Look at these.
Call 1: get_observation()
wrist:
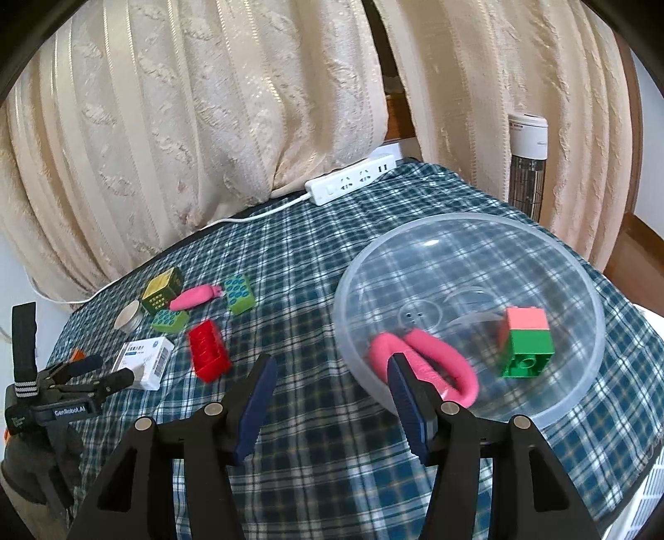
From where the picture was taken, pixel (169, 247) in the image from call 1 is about 22 inches away.
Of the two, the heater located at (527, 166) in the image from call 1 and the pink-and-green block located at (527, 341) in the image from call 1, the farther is the heater.
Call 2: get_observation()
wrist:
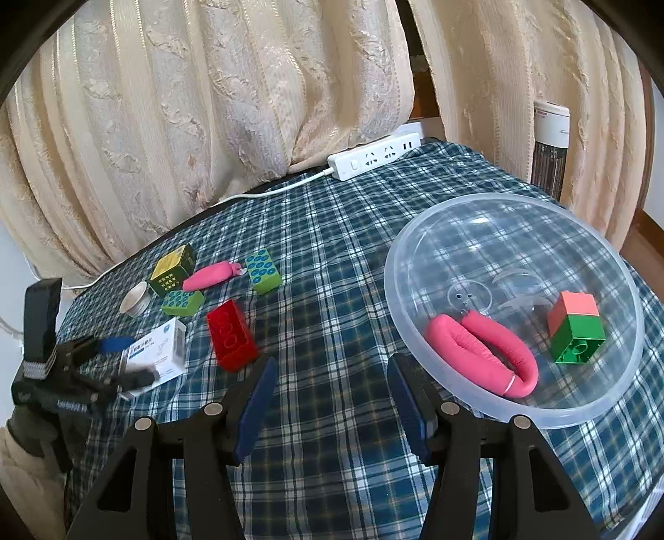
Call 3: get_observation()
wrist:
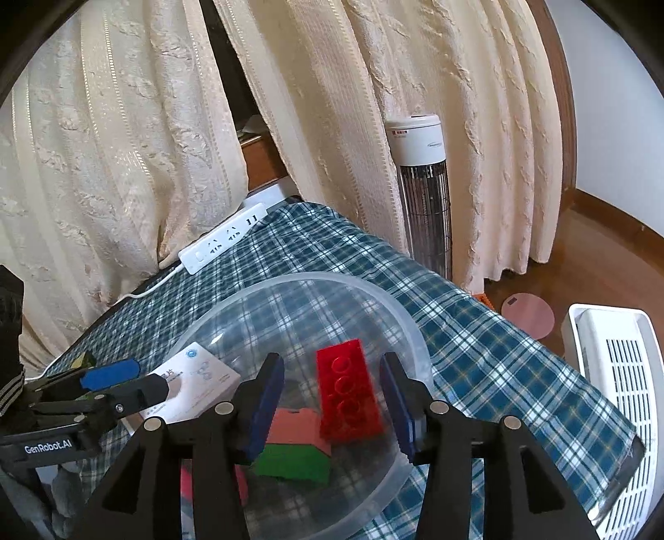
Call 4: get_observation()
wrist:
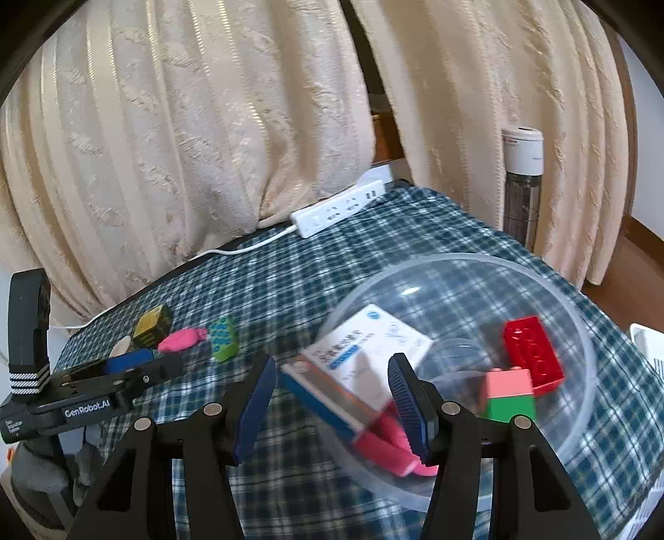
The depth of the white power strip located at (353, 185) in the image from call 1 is 18 inches.
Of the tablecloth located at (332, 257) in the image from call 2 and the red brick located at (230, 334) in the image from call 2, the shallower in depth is the red brick.
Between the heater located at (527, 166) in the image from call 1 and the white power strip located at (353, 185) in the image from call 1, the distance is 17 inches.
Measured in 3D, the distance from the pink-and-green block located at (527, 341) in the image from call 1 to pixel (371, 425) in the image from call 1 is 5 inches.
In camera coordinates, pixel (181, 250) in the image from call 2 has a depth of 13 inches.
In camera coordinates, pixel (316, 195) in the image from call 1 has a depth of 17 inches.
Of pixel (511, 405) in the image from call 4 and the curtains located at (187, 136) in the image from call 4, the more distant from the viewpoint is the curtains located at (187, 136) in the image from call 4.
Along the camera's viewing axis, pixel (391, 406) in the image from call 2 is 6 inches out.
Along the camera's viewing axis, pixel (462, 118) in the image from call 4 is 14 inches out.
